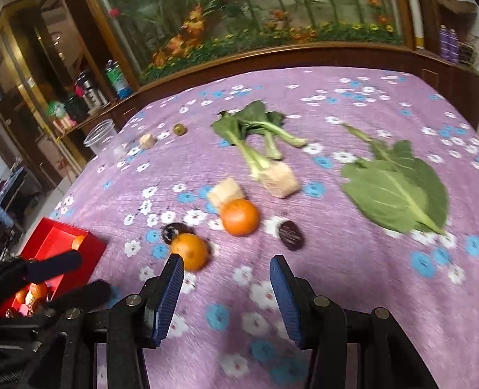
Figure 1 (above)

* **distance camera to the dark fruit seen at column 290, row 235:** 167 millimetres.
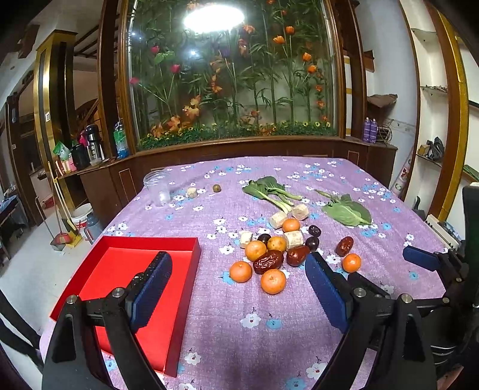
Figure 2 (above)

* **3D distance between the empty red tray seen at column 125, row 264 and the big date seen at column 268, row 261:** 270 millimetres.
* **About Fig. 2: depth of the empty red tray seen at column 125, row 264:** 296 millimetres.
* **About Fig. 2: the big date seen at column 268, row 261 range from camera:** 268 millimetres.
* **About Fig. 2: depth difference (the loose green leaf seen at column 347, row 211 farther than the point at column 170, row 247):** 50 millimetres.
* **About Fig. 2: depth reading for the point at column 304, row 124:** 1373 millimetres.
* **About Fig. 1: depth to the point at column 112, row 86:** 1236 millimetres.
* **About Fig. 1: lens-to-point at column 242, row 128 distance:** 307 millimetres.
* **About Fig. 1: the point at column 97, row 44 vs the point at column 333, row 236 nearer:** The point at column 333, row 236.
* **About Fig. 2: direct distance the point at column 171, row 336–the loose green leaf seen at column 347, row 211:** 415 millimetres.
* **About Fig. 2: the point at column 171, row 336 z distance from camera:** 157 millimetres.
